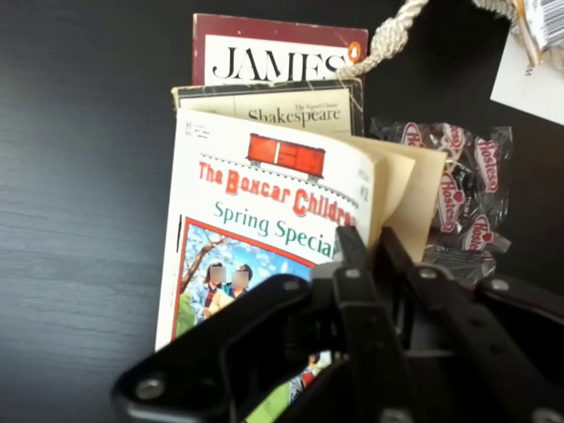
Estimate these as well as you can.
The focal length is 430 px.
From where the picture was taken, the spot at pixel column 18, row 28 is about 246 millimetres away.
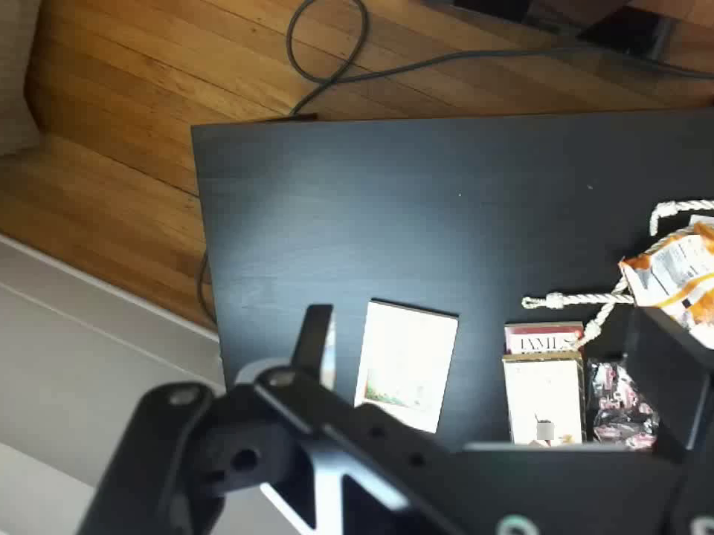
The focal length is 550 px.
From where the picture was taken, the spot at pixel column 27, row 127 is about 1390 millimetres away.
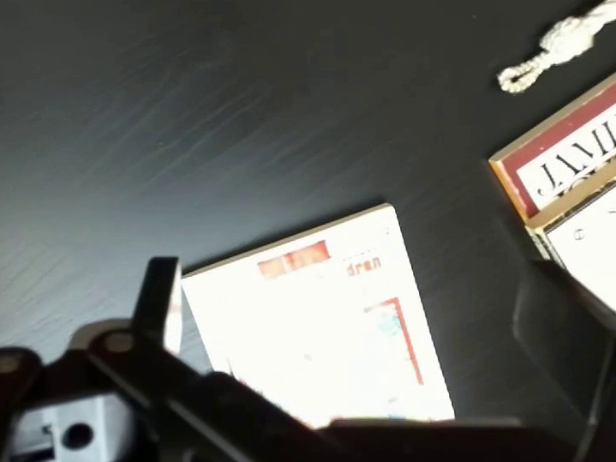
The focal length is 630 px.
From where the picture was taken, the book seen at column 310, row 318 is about 395 millimetres away.
